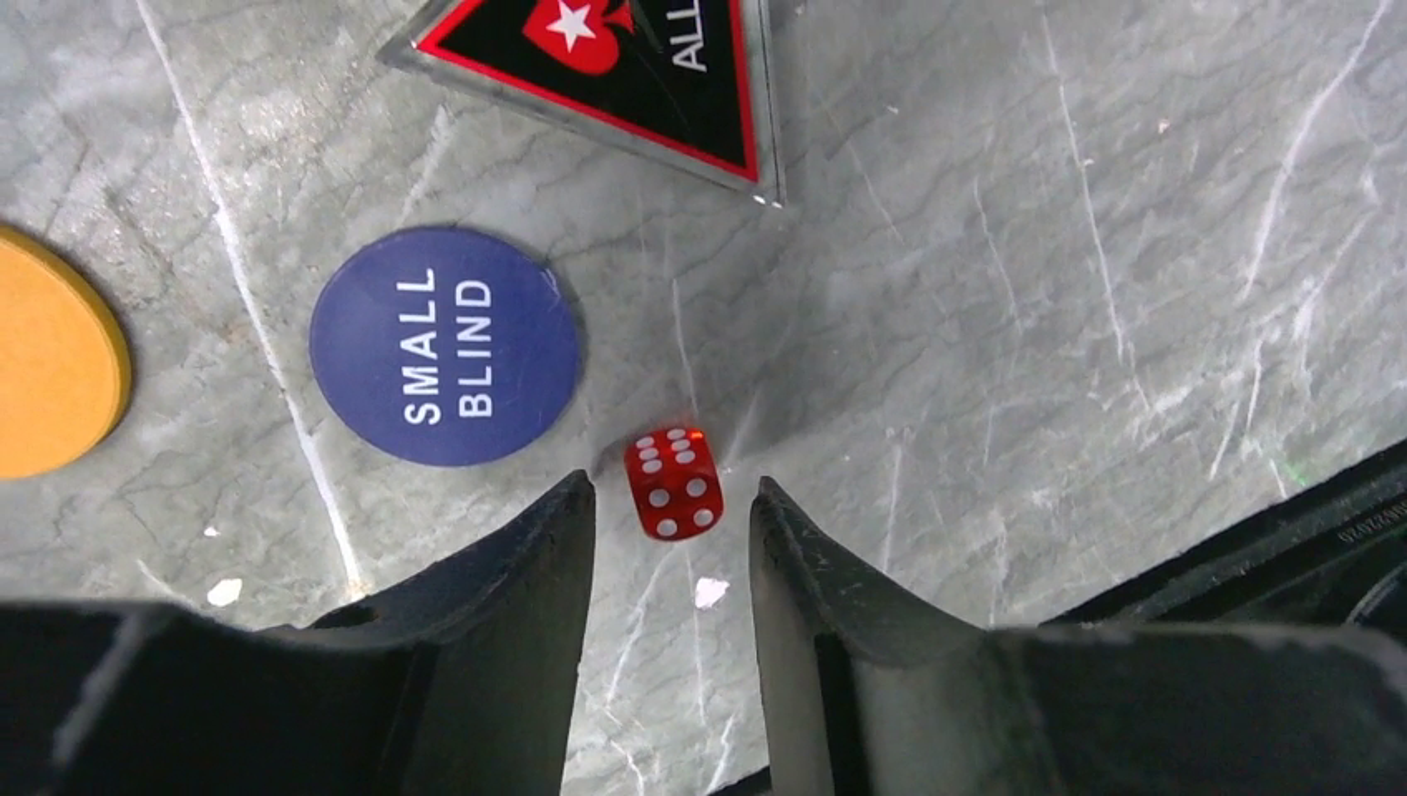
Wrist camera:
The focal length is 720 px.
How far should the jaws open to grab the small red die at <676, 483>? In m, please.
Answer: Somewhere near 0.017 metres.
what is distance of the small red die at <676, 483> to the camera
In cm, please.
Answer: Around 14.1 centimetres.
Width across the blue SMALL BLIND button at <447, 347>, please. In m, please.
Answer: Best guess: 0.049 metres.
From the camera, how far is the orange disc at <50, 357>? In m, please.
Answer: About 0.119 metres from the camera.
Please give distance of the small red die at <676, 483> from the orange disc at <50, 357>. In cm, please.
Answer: Roughly 10.9 centimetres in a straight line.
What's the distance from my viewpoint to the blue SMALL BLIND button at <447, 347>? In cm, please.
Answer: It's 13.3 centimetres away.
